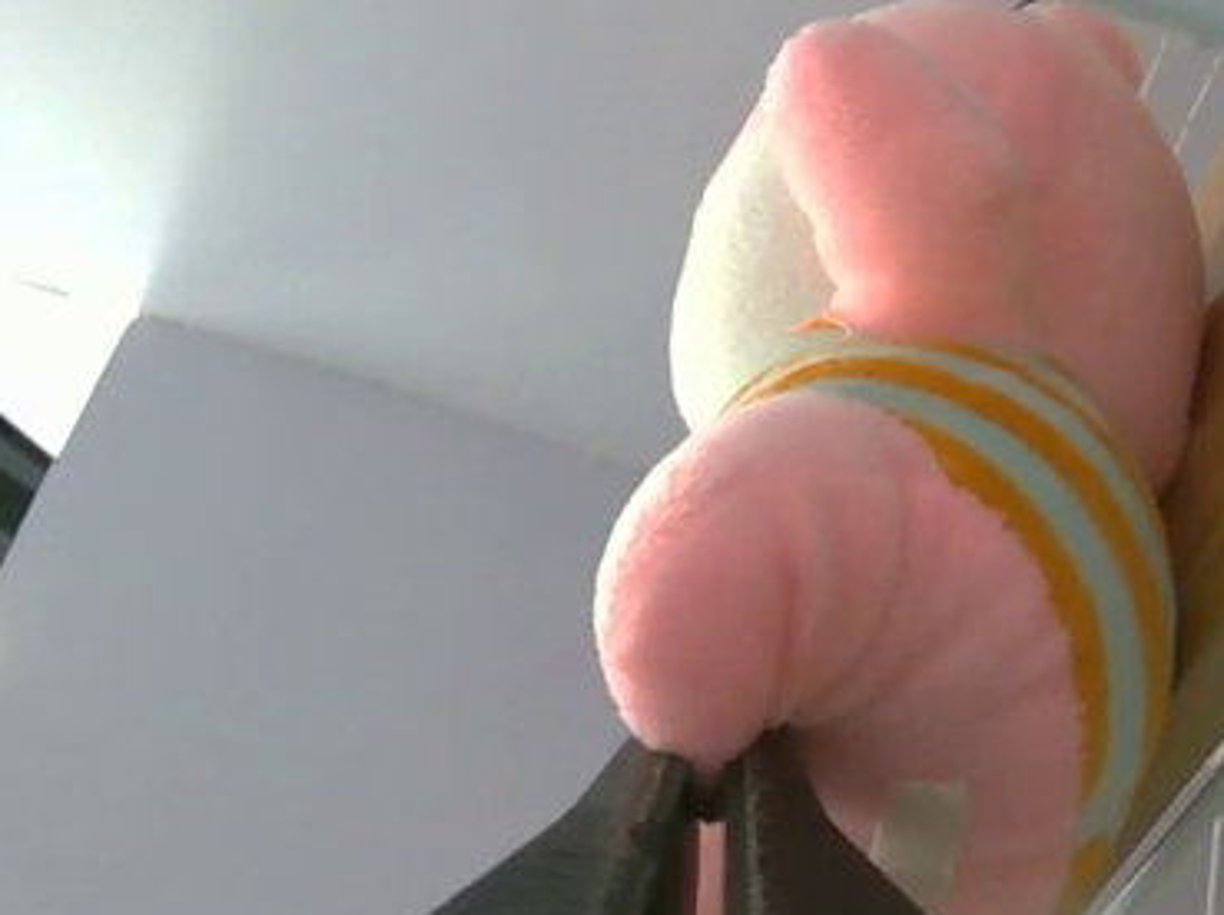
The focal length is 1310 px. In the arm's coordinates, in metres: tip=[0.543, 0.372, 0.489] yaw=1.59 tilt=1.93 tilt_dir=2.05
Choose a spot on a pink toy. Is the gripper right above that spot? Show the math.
Pink toy: pixel (893, 551)
Going straight down, the gripper lands at: (1069, 885)
Offset right in the image ≈ 0.019 m (as if seen from straight overhead; perspective puts the point's pixel left of the landing spot)
Offset up in the image ≈ -0.028 m (as if seen from straight overhead; perspective puts the point's pixel above the landing spot)
Image right, in the arm's axes = (cos(yaw), sin(yaw)) = (cos(1.59), sin(1.59)) = (-0.019, 1.000)
Image up, in the arm's axes = (-sin(yaw), cos(yaw)) = (-1.000, -0.019)
Move = offset right · image right + offset up · image up = 0.019 · (-0.019, 1.000) + (-0.028) · (-1.000, -0.019) = (0.028, 0.020) m
Target = tip + move = (0.543, 0.372) + (0.028, 0.020) = (0.571, 0.392) m
Distance to move = √(0.028² + 0.020²) = 0.034 m
Lined up (within 0.02 m)? 0.034 ≥ 0.02, so no
